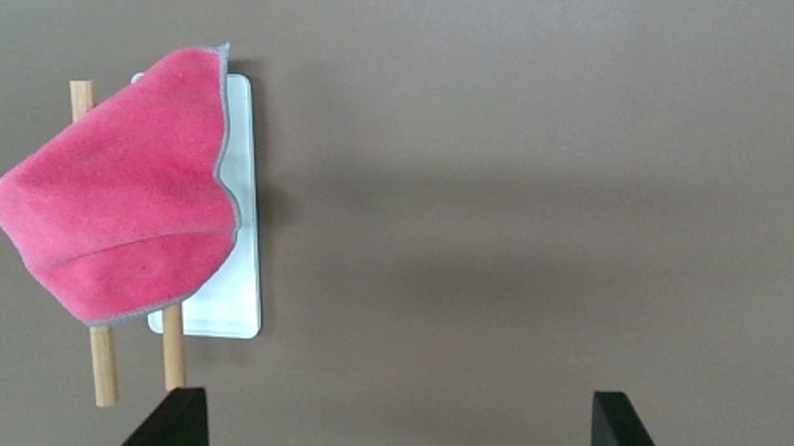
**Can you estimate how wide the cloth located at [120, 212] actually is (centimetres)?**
15.6 cm

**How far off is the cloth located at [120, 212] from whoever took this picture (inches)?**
17.3 in

